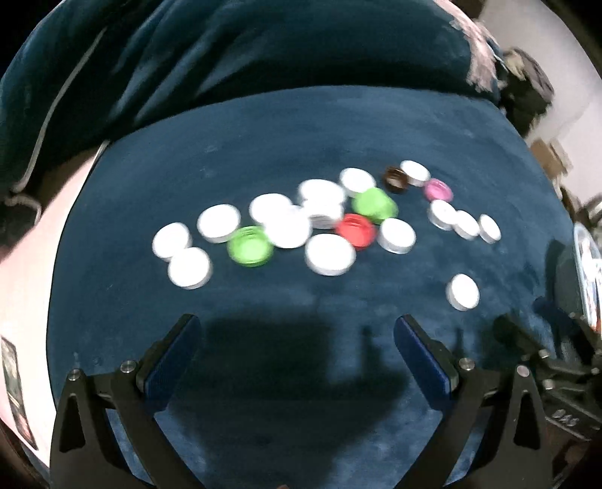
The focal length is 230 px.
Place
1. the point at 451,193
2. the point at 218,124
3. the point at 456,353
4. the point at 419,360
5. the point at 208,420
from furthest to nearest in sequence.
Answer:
the point at 218,124
the point at 451,193
the point at 456,353
the point at 208,420
the point at 419,360

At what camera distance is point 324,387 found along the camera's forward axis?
0.13 m

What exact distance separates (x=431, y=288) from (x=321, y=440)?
14.4 centimetres

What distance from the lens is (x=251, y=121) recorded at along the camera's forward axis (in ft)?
0.84

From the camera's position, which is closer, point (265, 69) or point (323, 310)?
point (323, 310)

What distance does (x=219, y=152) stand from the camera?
0.23m

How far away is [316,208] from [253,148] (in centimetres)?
11.8

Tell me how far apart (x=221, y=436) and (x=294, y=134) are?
0.969 feet

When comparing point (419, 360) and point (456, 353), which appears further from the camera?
point (456, 353)

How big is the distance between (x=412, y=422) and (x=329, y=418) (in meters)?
0.07

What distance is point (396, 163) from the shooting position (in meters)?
0.24

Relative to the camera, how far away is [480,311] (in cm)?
15.8

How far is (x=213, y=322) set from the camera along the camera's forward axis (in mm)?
147

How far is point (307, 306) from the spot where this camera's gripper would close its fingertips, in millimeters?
27

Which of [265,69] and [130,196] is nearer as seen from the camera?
[130,196]

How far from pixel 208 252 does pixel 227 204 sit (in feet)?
0.16

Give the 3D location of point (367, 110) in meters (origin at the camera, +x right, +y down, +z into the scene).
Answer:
(0.099, -0.207, 0.286)

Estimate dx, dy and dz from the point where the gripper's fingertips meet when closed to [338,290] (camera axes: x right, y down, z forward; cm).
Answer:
(2.8, -0.6, 3.3)

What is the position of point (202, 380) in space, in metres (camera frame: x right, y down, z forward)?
(-0.066, 0.088, 0.128)

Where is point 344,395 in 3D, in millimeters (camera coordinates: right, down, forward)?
(29, 96, 130)

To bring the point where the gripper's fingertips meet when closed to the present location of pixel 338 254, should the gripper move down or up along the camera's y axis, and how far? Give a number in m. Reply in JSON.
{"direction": "up", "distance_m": 0.032}

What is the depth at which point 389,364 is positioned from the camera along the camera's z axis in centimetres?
14.0

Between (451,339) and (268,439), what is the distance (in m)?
0.16

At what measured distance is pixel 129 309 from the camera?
14.4 cm

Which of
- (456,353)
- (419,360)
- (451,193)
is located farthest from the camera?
(451,193)

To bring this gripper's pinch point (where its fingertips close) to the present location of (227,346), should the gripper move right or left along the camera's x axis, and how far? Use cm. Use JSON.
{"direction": "left", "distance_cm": 4.8}

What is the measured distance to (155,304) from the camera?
0.487ft
